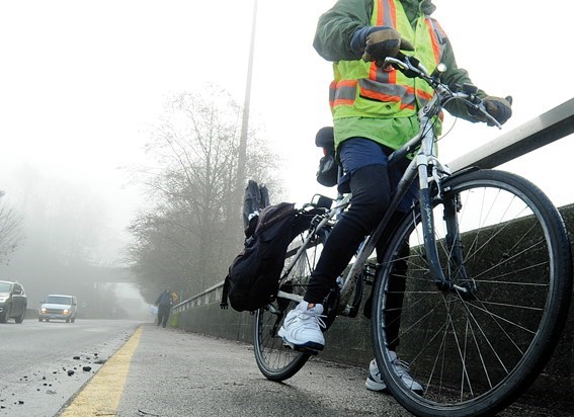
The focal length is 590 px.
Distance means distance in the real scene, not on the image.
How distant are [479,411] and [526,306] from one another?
77 centimetres

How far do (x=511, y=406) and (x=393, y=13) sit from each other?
78.3 inches

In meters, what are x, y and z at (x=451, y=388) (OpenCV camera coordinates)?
(0.85, 0.93, 3.16)

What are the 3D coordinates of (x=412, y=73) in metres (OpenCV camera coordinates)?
(0.57, -0.61, 2.69)

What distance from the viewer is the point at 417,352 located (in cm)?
352

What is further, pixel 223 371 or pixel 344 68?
pixel 223 371

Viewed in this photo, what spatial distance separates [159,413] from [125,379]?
3.70 feet

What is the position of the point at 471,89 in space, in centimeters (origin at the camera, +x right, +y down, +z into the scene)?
(83, -54, 268)

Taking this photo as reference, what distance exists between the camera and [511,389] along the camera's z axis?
75.6 inches

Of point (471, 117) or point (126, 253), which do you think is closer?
point (471, 117)

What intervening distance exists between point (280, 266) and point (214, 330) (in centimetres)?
1038

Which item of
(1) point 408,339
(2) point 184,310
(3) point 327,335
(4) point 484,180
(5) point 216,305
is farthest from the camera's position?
(2) point 184,310

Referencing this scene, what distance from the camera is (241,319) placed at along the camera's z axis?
9927 millimetres

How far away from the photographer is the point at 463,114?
318cm

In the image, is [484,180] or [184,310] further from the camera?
[184,310]

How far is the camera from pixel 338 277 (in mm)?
3002

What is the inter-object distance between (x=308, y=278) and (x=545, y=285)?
1.47 meters

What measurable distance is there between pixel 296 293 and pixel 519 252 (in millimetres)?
1468

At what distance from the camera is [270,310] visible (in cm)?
392

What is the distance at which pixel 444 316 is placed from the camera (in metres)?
3.33

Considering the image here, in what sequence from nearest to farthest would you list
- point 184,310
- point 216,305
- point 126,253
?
point 216,305 → point 184,310 → point 126,253

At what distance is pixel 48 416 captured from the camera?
210 centimetres

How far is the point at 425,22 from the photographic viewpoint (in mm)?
3277
